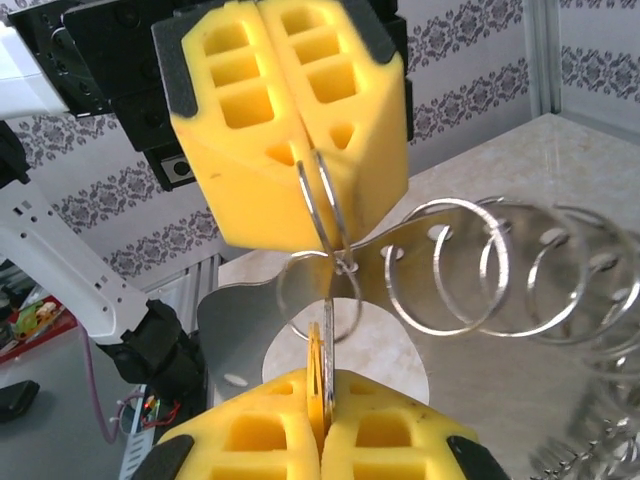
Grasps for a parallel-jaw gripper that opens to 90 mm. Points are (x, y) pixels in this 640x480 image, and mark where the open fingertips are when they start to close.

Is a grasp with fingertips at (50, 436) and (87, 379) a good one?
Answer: No

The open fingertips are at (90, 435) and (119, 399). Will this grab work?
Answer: No

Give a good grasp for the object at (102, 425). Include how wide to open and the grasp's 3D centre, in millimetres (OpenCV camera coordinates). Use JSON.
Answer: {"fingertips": [[73, 422], [102, 370]], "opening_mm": 80, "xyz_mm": [-325, 213, 548]}

